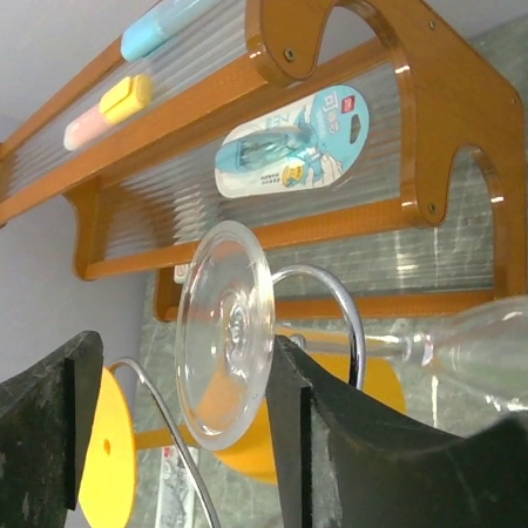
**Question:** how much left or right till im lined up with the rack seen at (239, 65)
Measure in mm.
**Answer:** 24mm right

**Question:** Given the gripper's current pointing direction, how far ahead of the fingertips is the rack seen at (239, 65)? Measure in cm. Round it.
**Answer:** 17cm

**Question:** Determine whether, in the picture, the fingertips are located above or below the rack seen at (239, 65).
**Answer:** below

